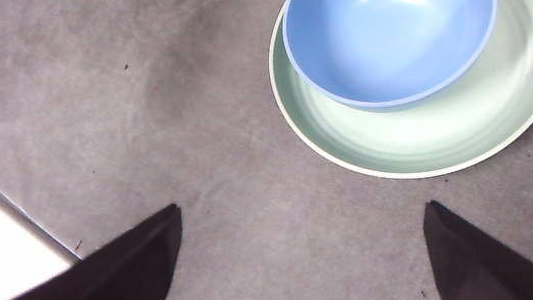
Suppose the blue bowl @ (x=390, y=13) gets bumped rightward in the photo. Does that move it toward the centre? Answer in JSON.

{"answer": "no"}

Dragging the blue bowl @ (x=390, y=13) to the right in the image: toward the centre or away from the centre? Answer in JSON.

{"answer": "away from the centre"}

